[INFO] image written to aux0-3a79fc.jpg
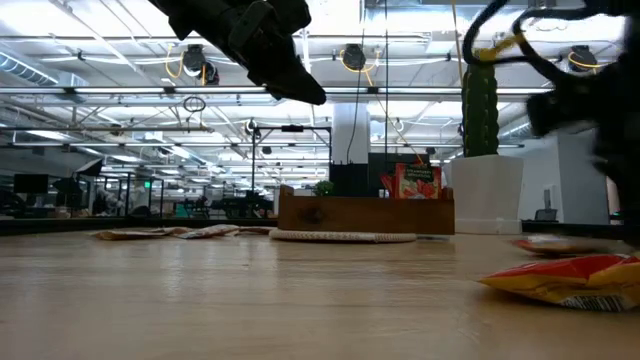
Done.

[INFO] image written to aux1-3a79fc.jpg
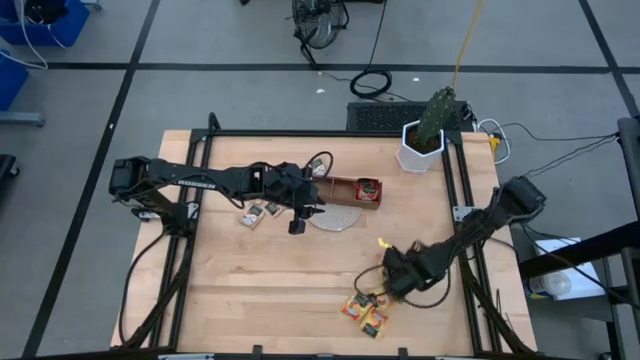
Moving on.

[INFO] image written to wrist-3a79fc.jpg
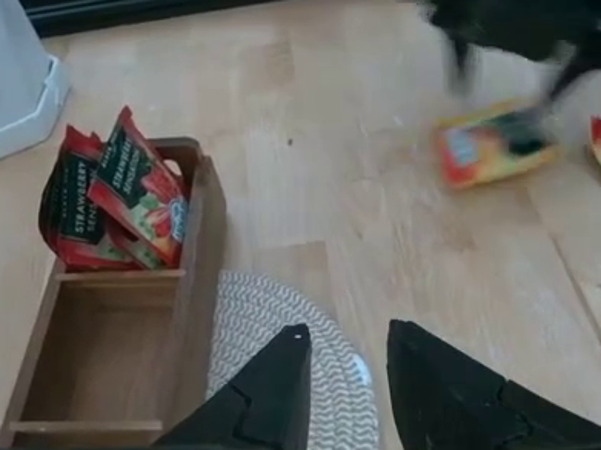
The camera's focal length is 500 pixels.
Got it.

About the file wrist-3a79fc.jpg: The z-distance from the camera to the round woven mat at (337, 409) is 25.5cm.
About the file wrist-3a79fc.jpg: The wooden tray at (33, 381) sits 22.5cm from the camera.
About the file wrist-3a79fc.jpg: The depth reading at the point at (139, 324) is 28.7cm.
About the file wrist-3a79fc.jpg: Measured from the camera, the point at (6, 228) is 35.2cm away.
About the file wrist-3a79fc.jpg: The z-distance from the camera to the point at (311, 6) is 47.1cm.
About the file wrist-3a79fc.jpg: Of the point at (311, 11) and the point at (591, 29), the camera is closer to the point at (591, 29).
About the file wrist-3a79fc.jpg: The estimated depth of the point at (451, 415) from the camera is 6.9cm.
